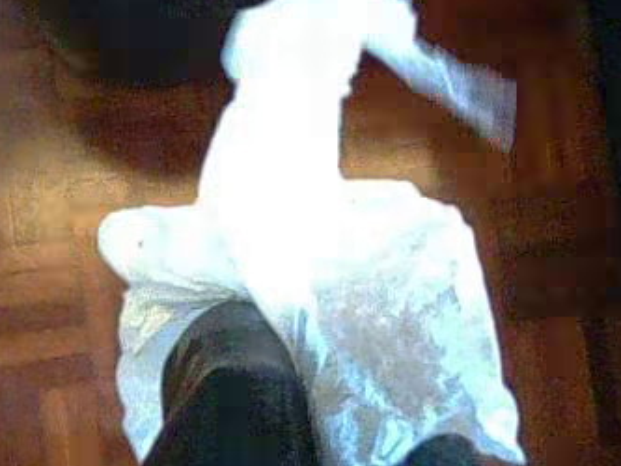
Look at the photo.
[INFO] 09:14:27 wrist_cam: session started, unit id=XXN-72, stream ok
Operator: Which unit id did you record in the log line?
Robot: The unit id in the log line is XXN-72.
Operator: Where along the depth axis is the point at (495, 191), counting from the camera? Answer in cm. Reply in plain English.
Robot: 69.8cm, roughly.
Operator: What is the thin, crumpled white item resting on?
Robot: The crumpled white item is resting on the floor.
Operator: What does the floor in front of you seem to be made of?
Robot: The floor seems to be made of wood.
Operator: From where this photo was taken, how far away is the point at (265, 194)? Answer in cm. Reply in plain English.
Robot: 9.3cm or so.
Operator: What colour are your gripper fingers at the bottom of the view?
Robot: My gripper fingers look black.
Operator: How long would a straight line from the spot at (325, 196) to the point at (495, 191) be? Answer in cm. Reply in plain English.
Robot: Just about 62.8cm.
